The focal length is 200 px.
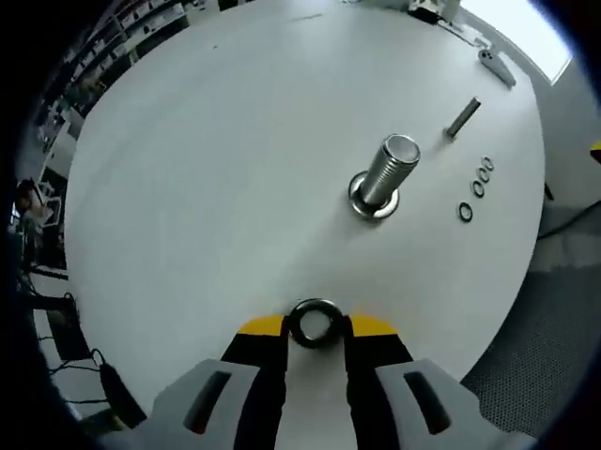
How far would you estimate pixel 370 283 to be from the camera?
133 mm

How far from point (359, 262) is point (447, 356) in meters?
0.121

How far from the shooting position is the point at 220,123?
6.68 inches

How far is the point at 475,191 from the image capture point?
0.147 meters

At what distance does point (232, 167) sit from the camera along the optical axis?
0.156 meters

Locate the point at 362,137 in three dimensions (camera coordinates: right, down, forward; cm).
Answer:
(4.3, -8.2, 16.0)

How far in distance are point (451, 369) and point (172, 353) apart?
25.2cm

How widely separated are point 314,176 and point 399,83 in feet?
0.587

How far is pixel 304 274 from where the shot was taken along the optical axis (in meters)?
0.135

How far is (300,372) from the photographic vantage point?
0.119 m

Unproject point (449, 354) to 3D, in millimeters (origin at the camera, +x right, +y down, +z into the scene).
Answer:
(117, 108, 115)

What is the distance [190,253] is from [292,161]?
0.373 feet

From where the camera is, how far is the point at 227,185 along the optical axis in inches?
6.00

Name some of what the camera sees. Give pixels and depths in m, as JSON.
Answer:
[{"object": "washer", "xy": [315, 322], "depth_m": 0.128}, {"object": "upright stud", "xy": [386, 174], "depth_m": 0.093}]

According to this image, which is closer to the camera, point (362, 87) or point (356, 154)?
point (356, 154)

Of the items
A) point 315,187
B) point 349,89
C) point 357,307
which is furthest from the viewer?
point 349,89

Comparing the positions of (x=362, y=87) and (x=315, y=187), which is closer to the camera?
(x=315, y=187)

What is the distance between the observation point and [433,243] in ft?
0.451
